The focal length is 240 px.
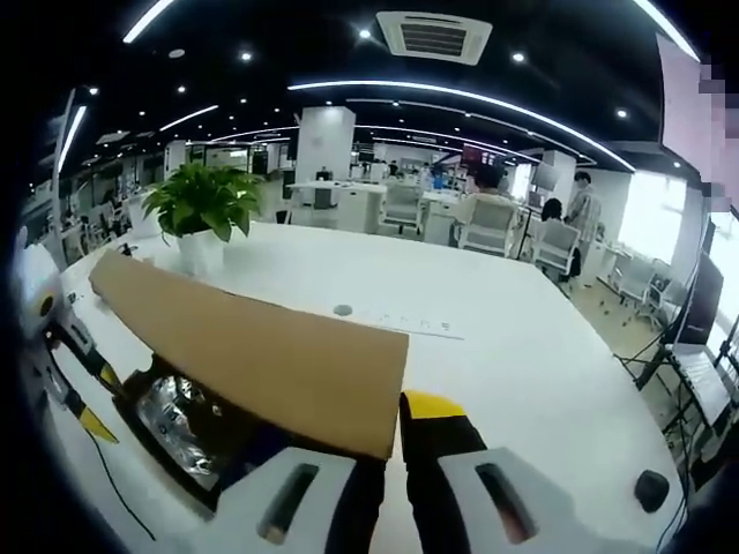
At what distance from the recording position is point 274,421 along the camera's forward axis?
6.8cm

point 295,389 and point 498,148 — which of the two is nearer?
point 295,389

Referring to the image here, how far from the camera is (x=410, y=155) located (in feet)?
17.505

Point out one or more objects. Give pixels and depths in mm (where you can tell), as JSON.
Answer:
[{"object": "table", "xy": [497, 369], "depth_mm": 373}, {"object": "potted plant", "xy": [202, 208], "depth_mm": 443}, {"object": "lid", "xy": [266, 364], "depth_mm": 91}, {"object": "bag", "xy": [173, 410]}]

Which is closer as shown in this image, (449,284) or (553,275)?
(449,284)

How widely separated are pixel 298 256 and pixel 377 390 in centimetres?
69.6

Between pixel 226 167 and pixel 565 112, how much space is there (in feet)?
15.200

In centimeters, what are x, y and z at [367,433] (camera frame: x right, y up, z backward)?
(-0.7, -5.1, -7.1)

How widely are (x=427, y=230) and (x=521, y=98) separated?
9.241 feet

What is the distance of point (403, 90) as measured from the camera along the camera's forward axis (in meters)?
3.555

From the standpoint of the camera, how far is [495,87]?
2530mm

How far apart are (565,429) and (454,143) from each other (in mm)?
6327

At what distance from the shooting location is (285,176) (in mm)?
4795

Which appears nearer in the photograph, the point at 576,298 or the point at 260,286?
the point at 260,286

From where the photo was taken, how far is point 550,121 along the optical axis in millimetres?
2784

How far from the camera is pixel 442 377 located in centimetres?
35.2

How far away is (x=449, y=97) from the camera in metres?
3.553

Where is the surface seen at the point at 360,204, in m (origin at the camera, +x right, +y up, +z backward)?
(-0.349, 0.972, -2.932)
